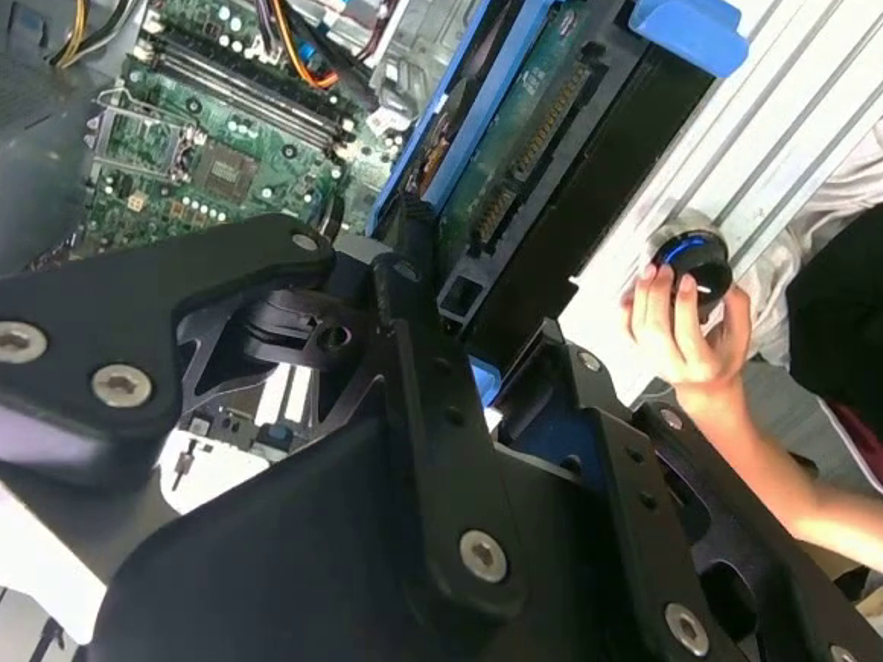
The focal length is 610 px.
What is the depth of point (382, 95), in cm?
32.6
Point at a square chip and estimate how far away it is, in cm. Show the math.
Location: (224, 174)
Opposite edges: (200, 162), (252, 184)
Apparent size = sqrt((252 - 200)**2 + (184 - 162)**2) = 56 px
Real size ~ 4.2 cm
Distance = focal length * real size / apparent size = 610 * 4.2 / 56 = 45.8 cm
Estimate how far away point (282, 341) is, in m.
0.112
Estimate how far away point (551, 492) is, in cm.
8.7
